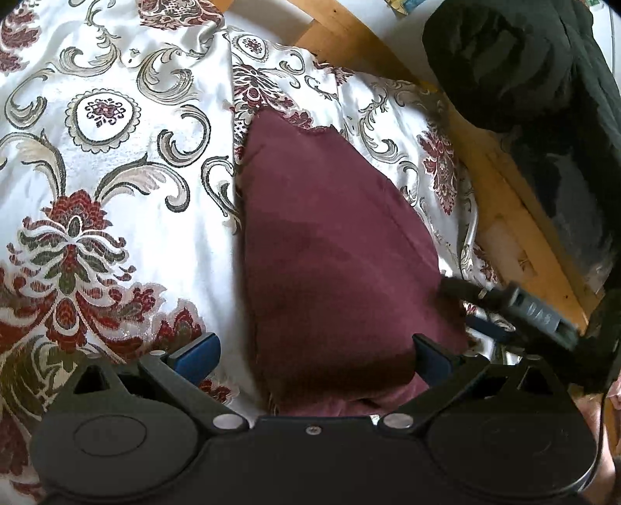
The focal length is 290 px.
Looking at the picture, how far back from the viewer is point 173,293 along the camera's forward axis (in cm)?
15.0

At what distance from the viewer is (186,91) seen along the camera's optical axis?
8.53 inches

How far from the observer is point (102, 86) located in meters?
0.160

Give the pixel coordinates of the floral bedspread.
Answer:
(116, 163)

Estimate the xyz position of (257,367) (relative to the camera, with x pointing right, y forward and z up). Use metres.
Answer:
(-0.032, 0.157, -0.057)

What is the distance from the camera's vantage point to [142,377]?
8.0 cm

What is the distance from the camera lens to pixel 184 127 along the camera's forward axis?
20.6 cm

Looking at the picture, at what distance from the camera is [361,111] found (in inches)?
15.91

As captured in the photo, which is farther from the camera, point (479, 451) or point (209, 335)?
point (209, 335)

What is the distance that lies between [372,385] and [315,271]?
0.227 ft

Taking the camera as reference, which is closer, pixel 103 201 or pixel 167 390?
pixel 167 390

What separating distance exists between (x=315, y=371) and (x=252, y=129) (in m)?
0.216

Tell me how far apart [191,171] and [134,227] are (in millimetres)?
69

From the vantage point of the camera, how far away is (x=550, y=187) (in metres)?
0.365

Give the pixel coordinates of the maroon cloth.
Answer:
[333, 248]

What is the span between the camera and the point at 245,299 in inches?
7.04

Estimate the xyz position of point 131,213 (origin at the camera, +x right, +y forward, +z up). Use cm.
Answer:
(-11.5, 15.5, 3.4)

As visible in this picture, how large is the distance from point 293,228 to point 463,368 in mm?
134

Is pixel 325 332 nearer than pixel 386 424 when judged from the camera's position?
No
